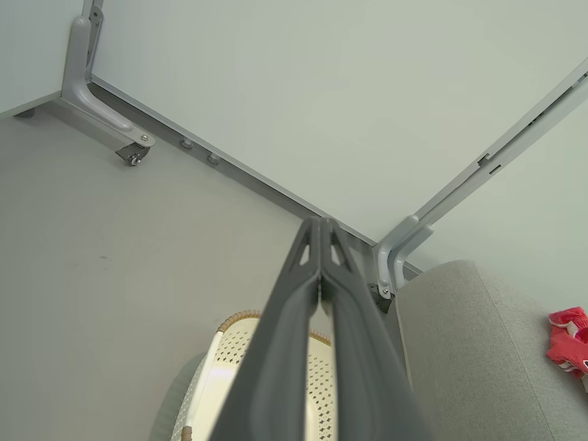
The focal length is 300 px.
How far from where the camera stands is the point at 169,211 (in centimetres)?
71.2

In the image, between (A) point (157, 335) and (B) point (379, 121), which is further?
(B) point (379, 121)

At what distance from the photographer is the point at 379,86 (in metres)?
0.684

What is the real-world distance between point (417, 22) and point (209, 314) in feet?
2.407

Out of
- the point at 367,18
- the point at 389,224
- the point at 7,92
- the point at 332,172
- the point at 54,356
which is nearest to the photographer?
the point at 54,356

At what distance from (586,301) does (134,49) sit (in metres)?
1.675

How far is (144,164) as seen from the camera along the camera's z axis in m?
0.760

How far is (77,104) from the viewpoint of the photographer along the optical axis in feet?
2.132

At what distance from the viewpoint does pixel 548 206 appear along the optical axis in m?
0.825

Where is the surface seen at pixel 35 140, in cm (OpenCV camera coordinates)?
(-54.5, -16.9, 63.7)

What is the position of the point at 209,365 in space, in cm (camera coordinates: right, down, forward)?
(-10.0, 17.3, 36.8)

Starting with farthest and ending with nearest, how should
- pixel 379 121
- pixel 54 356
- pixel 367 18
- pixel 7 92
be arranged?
pixel 379 121, pixel 367 18, pixel 7 92, pixel 54 356

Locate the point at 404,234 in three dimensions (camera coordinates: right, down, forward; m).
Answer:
(0.350, 0.045, 0.930)

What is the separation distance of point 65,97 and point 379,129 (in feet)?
2.355

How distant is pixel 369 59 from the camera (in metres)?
0.650

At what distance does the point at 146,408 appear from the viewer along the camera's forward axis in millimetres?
456

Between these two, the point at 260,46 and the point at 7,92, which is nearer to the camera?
the point at 7,92

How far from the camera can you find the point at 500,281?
62.9 cm

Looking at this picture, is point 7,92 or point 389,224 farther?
point 389,224

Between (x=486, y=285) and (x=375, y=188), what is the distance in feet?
1.231

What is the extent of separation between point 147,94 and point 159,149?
0.143 meters

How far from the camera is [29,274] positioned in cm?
48.5

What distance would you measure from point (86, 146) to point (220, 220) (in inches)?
13.74
